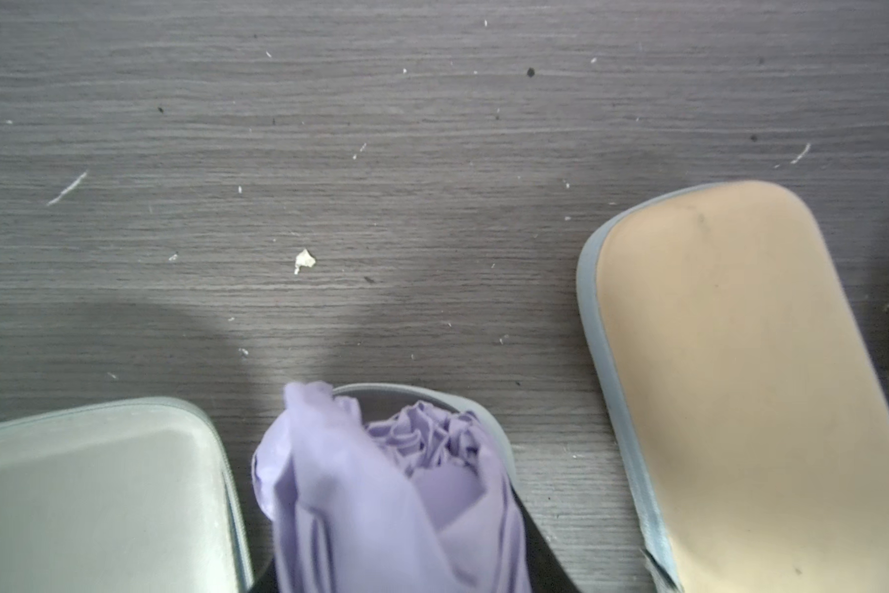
how far from the lavender bunched-fabric umbrella are the gripper tips right now
I need it in m.
Answer: 0.030
